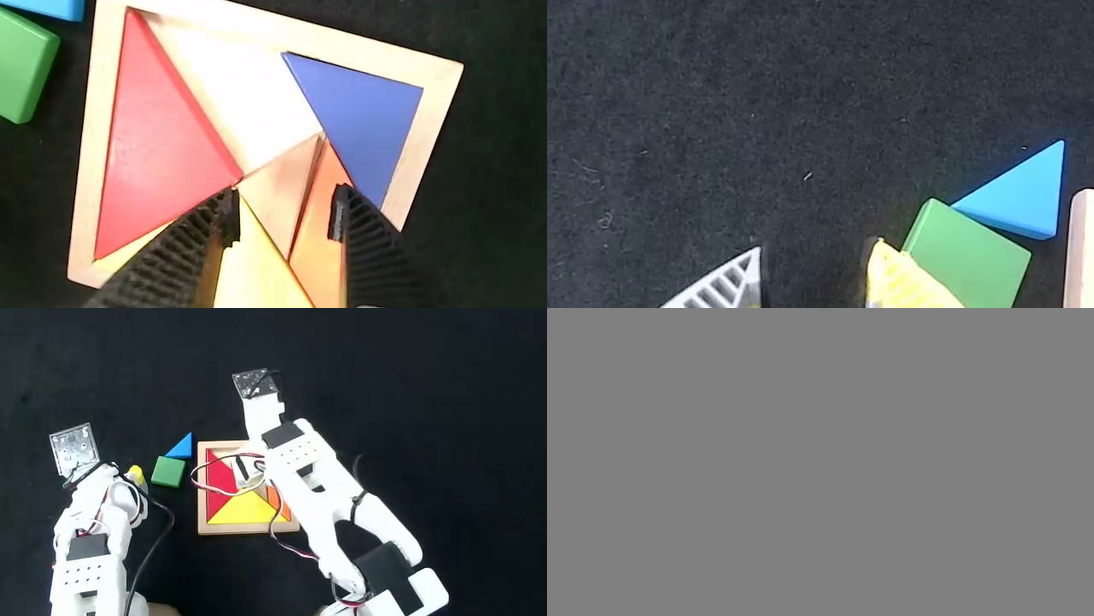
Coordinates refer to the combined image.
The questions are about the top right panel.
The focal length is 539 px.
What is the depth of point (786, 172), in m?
0.172
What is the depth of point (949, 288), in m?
0.154
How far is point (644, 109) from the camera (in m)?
0.174
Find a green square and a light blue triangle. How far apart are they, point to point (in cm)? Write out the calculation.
Green square: pixel (970, 262), depth ≈ 15.9 cm
Light blue triangle: pixel (1022, 196), depth ≈ 17.3 cm
Offset in the image plane ≈ 2.8 cm
Depth offset = 17.3 − 15.9 = 1.4 cm
Distance = √(offset in the image plane² + depth offset²) = √(2.8² + 1.4²) = 3.1 cm
